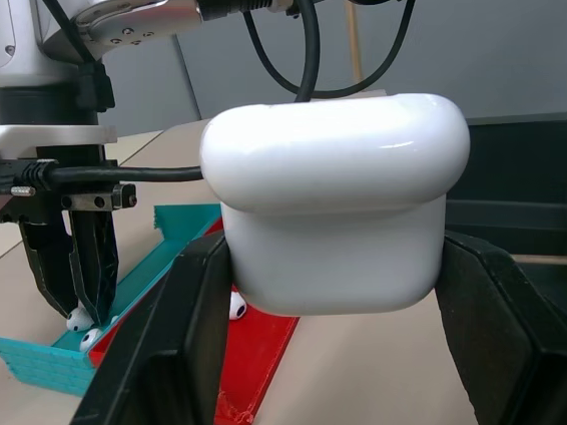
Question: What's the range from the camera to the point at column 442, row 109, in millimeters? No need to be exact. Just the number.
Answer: 70

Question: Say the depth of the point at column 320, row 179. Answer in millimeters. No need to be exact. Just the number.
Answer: 70

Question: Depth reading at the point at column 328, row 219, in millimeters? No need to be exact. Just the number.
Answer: 82

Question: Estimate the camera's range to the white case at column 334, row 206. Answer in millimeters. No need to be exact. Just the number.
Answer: 74

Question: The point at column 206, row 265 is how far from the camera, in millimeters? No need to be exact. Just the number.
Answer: 78

